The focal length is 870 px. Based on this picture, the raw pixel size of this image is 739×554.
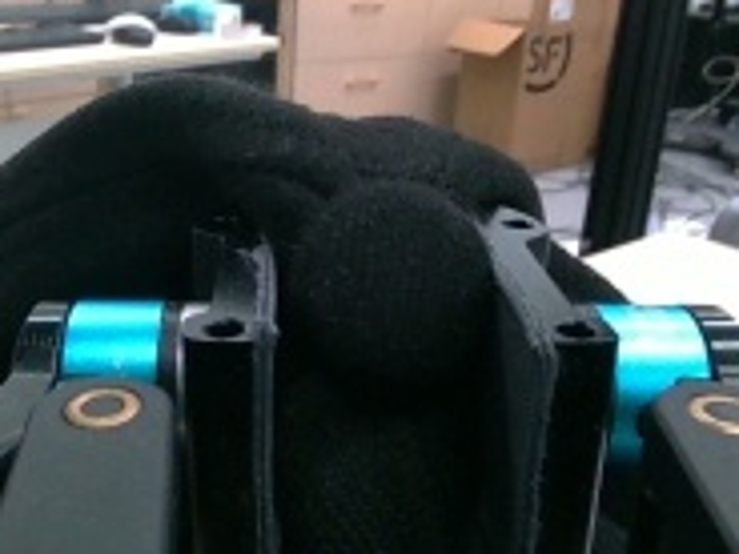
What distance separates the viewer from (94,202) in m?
0.102

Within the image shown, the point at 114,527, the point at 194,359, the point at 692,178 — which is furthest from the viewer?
the point at 692,178

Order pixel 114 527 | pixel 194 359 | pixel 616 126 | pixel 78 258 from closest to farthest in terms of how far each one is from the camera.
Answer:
pixel 114 527, pixel 194 359, pixel 78 258, pixel 616 126

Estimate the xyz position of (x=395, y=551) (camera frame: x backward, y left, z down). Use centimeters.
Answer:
(-8.5, -0.2, 2.6)

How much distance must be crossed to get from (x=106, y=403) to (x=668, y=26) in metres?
1.495

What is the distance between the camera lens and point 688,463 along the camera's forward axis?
6.9 cm

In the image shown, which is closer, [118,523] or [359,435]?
[118,523]

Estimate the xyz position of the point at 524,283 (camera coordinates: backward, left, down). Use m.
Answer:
(-0.091, -0.015, 0.000)

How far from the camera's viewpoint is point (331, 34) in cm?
298.0

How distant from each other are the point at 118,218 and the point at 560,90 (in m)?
3.214

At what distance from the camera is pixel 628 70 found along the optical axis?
1.458 meters

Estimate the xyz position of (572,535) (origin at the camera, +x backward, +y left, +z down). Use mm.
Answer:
(-84, -18, 24)

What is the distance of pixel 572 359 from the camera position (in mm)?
80

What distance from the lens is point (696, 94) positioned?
370.6 cm

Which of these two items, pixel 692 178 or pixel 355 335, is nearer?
pixel 355 335

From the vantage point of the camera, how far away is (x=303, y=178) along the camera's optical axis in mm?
100

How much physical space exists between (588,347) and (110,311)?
4.6 centimetres

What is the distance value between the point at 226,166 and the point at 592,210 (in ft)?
5.005

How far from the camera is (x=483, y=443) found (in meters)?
0.092

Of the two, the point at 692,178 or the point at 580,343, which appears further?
the point at 692,178

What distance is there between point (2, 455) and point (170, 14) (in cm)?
173.4

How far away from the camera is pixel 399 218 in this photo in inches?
3.67

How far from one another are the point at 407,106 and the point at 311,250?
3256mm
